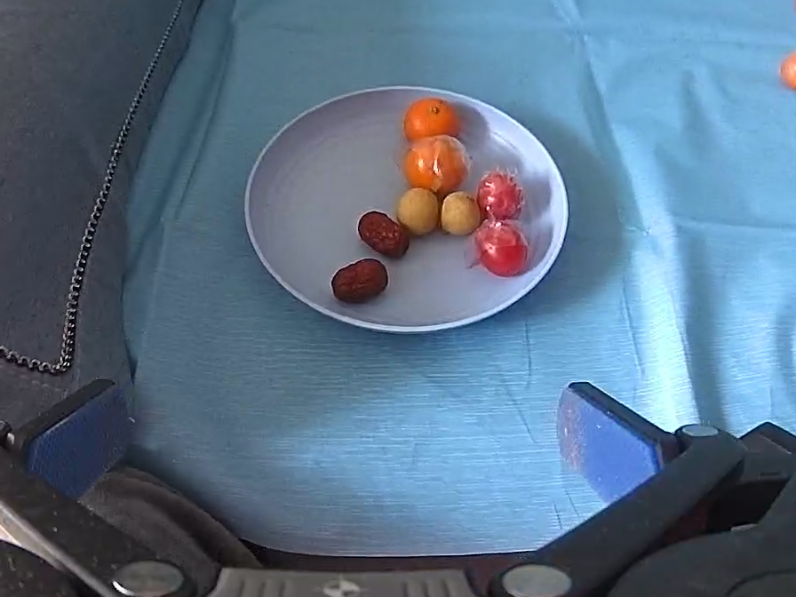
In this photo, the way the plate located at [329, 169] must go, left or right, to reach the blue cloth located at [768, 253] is right.
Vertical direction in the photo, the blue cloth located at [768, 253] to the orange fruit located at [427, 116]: up.
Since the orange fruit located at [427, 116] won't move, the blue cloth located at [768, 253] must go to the left in the image to meet it.
